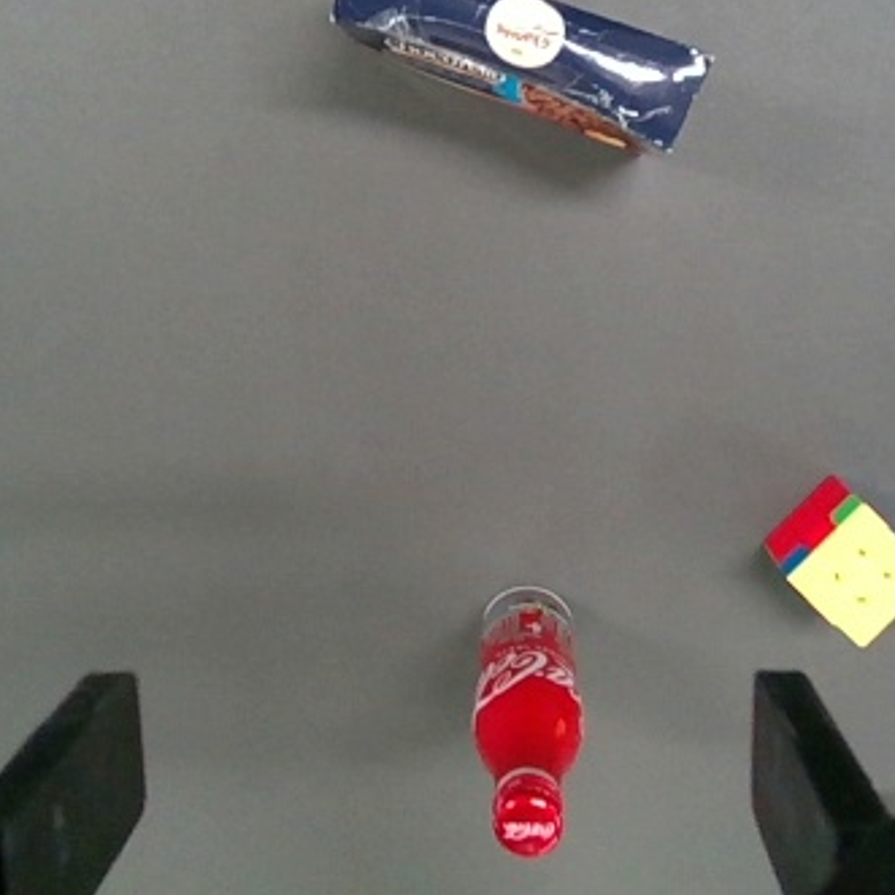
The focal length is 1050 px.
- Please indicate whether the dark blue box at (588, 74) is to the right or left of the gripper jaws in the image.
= right
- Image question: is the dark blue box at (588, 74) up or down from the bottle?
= up
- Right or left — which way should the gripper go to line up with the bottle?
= right
